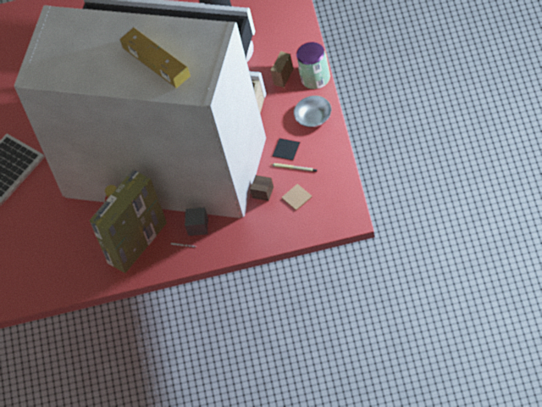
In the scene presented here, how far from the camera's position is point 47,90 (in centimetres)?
410.3

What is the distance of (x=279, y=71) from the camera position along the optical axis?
14.904 feet

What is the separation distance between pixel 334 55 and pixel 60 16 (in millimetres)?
1519

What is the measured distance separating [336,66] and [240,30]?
120.5 centimetres

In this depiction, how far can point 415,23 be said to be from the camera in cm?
559.3

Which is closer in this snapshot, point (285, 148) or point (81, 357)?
point (285, 148)

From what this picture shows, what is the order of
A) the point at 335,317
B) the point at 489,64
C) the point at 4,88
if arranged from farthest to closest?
1. the point at 489,64
2. the point at 335,317
3. the point at 4,88

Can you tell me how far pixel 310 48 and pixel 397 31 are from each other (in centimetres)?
112.5

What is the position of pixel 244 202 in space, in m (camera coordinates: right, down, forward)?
(-0.066, -0.003, 4.381)

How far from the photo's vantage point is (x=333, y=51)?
5.58 m

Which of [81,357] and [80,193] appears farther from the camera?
[81,357]

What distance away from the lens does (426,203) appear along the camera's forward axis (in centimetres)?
522.0

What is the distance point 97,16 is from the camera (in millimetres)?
4202

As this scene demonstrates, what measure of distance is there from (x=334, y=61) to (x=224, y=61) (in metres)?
1.52

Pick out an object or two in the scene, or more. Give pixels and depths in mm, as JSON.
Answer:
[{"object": "box", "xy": [282, 69], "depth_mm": 4547}, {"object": "can", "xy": [312, 65], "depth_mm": 4490}]

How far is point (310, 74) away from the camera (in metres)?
4.52

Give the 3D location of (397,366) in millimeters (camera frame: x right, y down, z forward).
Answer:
(351, 452, 4942)

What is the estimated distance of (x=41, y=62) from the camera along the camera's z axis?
4.15 m
